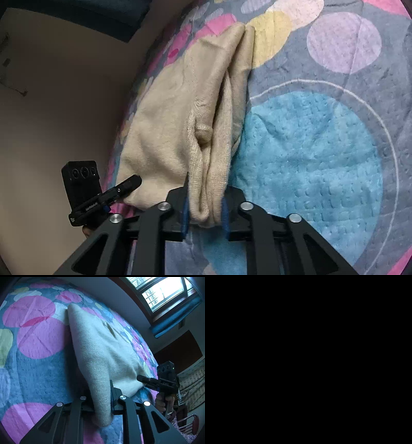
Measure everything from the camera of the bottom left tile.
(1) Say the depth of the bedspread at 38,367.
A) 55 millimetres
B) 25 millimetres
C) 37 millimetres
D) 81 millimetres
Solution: D)
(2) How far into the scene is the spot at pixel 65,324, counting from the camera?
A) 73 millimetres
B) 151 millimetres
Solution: B)
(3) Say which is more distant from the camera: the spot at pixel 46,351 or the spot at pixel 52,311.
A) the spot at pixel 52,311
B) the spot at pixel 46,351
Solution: A)
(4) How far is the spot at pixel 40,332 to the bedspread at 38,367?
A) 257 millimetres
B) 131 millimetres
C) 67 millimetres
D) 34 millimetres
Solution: C)
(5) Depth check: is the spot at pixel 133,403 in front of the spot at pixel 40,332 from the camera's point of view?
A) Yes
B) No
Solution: A)
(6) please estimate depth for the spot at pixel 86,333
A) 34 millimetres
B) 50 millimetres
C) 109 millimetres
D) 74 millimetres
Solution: C)
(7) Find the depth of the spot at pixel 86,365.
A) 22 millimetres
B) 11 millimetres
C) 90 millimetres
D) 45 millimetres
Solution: C)
